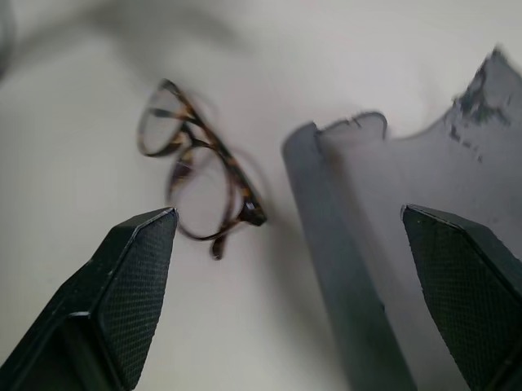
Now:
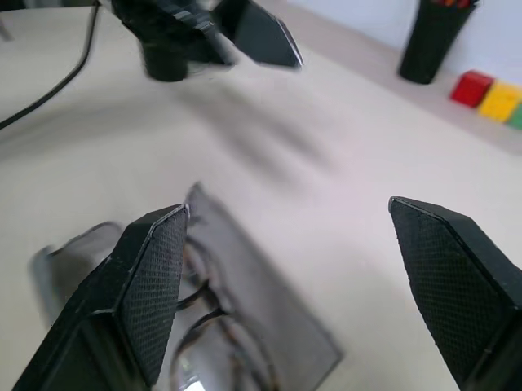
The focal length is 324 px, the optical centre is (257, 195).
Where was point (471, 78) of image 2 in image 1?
out of view
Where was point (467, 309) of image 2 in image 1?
on the gripper
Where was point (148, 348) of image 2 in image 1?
on the gripper
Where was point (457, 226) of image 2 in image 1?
on the gripper
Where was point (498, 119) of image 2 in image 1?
out of view
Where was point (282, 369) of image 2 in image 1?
out of view
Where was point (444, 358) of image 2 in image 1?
on the gripper
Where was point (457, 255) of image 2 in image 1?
on the gripper
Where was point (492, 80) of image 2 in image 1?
out of view
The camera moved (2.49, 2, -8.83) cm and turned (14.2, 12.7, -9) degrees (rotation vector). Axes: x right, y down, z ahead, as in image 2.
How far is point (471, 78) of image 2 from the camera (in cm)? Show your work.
Same point in image 1: out of view, so can't triangulate
Depth by eye ≈ 47.1 cm
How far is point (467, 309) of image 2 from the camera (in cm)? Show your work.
Same point in image 1: it moves with the camera, so can't triangulate
Depth by eye ≈ 6.5 cm
